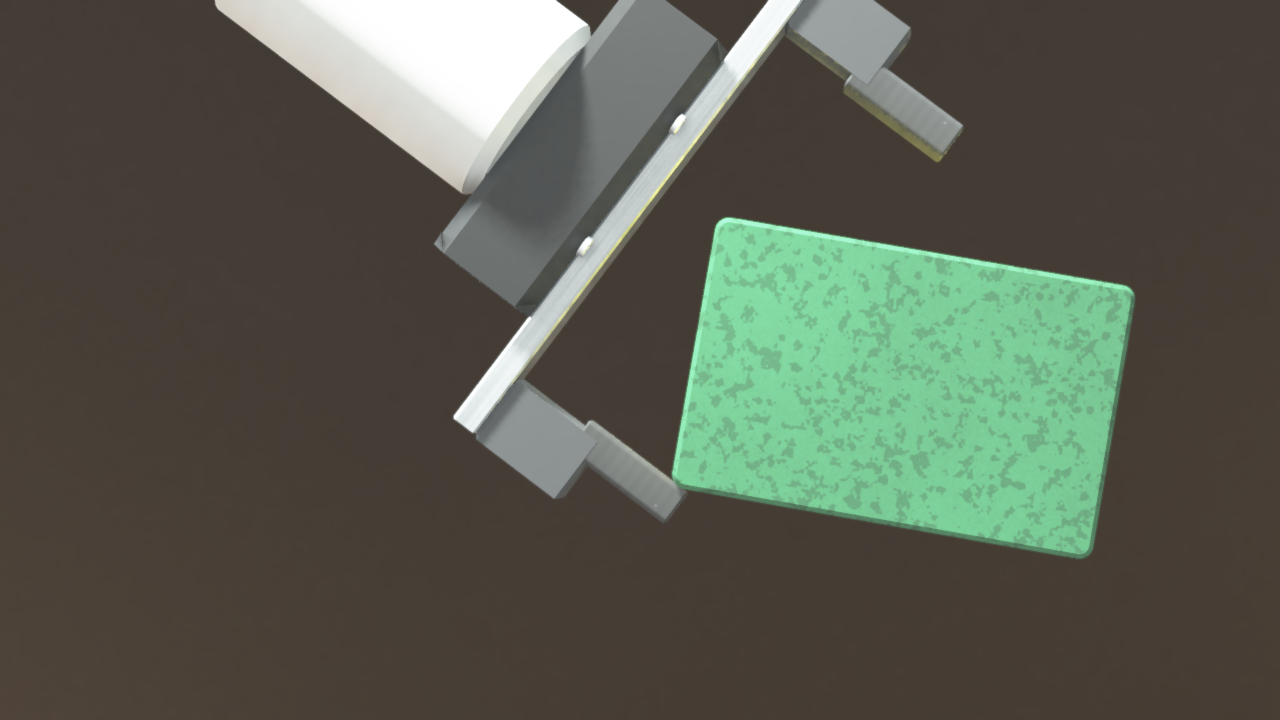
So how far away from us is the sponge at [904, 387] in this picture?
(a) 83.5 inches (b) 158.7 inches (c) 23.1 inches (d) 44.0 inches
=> (c)
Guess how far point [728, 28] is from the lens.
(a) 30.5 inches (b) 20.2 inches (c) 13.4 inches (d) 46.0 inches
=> (a)
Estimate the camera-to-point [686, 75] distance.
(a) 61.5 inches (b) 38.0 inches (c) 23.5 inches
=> (c)
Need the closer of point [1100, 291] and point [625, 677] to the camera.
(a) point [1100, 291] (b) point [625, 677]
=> (a)
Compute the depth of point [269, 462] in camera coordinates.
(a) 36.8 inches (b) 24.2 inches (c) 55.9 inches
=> (a)
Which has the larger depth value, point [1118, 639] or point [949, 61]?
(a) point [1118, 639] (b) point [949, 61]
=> (a)
